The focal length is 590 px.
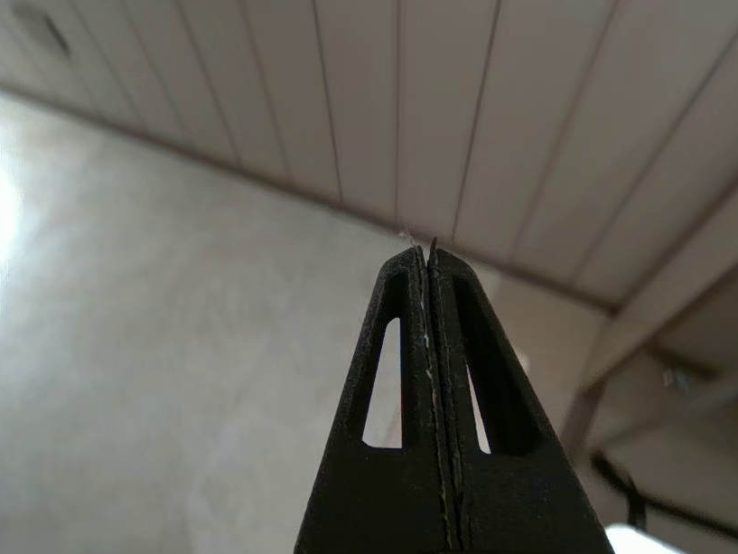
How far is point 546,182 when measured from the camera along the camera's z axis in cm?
90.6

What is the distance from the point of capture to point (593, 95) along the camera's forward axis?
2.394ft

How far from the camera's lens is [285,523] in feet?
3.398

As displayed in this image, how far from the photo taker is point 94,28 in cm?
105.8

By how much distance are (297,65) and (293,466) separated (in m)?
0.686

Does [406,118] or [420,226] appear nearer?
[406,118]

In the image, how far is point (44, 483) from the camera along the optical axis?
42.13 inches

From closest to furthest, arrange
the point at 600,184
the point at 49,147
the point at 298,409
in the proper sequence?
the point at 600,184 < the point at 298,409 < the point at 49,147

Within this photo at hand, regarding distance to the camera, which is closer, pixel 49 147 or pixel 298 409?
pixel 298 409

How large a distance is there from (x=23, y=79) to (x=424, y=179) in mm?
976

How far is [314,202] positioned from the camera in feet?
4.142

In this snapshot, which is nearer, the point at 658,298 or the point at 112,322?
the point at 658,298

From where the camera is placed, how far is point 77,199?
52.48 inches

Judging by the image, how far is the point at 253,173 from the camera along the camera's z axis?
128.3 centimetres

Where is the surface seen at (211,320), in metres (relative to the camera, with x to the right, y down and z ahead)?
(-0.315, 0.087, 1.189)

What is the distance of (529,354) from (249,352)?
543 millimetres

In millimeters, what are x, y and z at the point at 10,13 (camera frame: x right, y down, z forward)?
(-677, -497, 1131)

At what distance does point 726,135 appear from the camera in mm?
694

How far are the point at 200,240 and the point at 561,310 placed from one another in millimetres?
754

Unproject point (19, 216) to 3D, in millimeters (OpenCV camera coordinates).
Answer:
(-780, -135, 1328)

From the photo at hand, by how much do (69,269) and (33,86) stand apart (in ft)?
1.477

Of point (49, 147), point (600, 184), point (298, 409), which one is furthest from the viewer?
point (49, 147)

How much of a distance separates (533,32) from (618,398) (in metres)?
0.710
